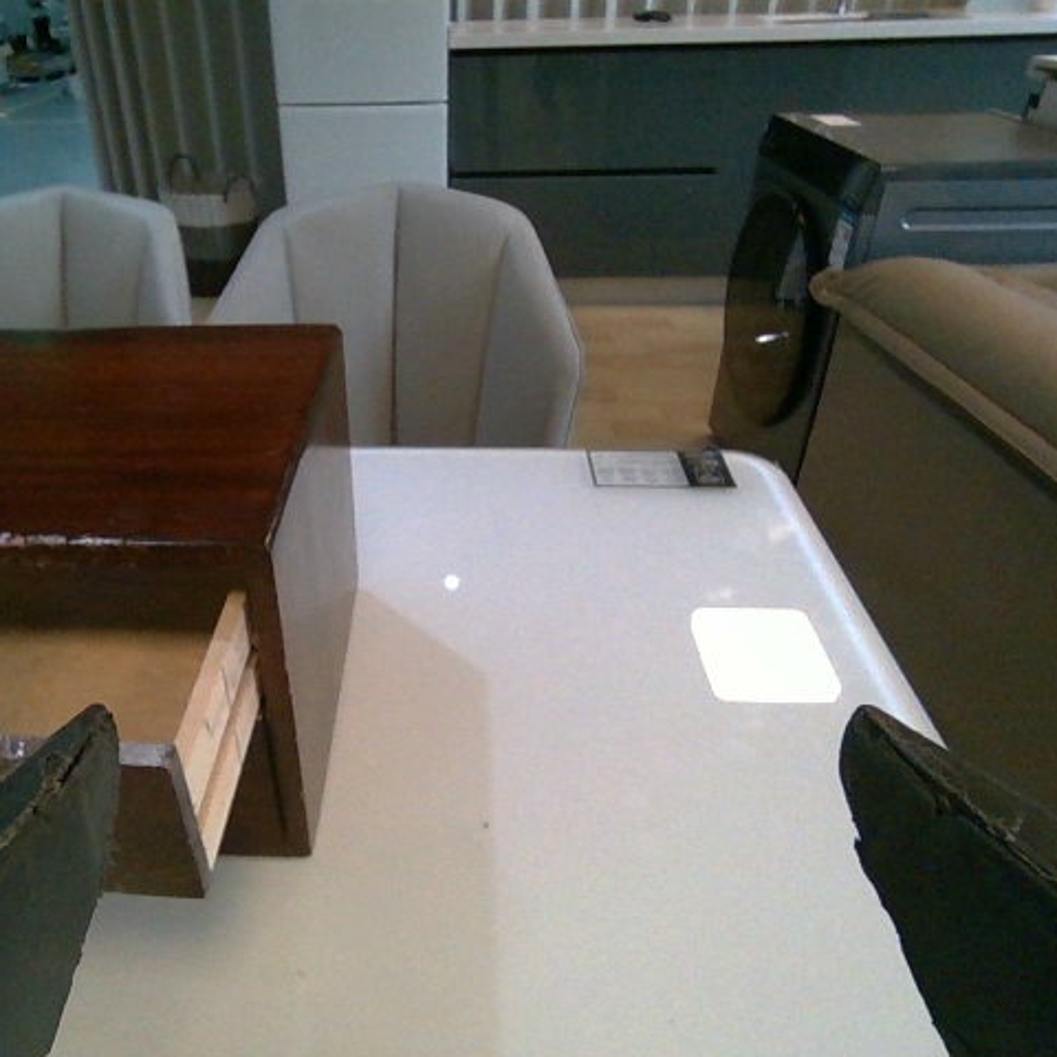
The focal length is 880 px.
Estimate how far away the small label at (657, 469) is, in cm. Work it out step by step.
Physical size ≈ 13.4 cm
Edge pixels: (591, 470), (727, 468)
Size in the image = √((727 - 591)² + (470 - 468)²) = 136 px
Distance from the camera = focal length × physical size / size in the image = 880 × 13.4 / 136 = 86.7 cm
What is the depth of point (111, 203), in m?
1.150
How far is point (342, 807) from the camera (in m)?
0.522
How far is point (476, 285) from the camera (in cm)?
115.7
